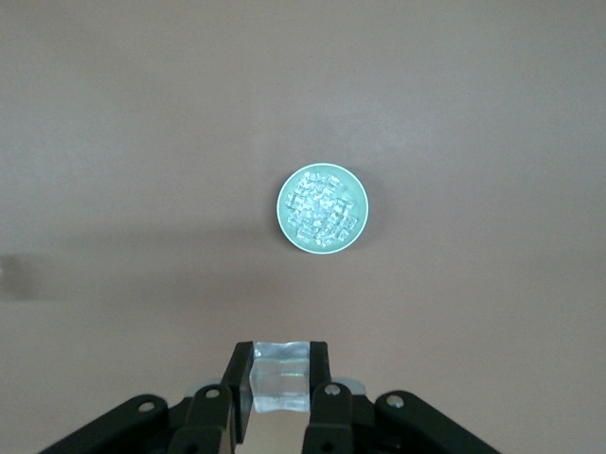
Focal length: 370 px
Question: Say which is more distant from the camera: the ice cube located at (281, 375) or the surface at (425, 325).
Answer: That would be the surface at (425, 325).

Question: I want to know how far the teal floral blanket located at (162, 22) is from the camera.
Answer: No teal floral blanket in view, so I can't say.

